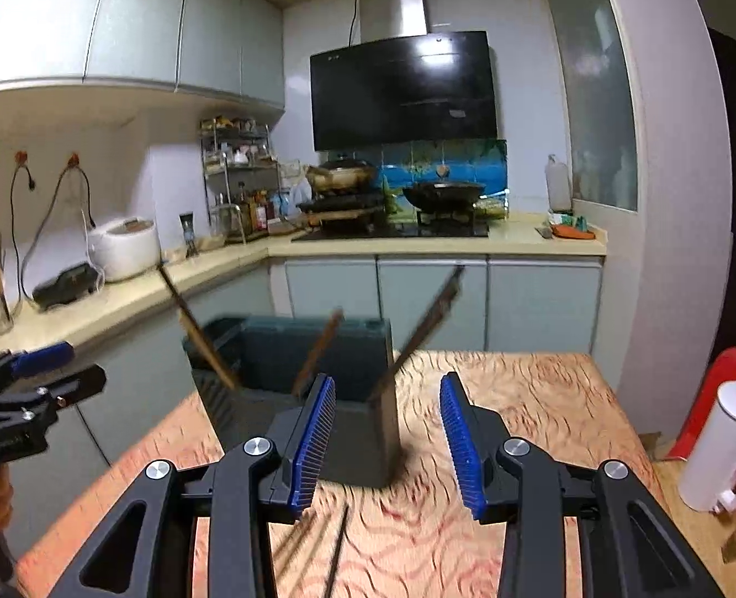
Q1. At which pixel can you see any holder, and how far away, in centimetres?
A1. (271,358), 34 centimetres

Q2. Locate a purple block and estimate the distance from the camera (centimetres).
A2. Not in frame.

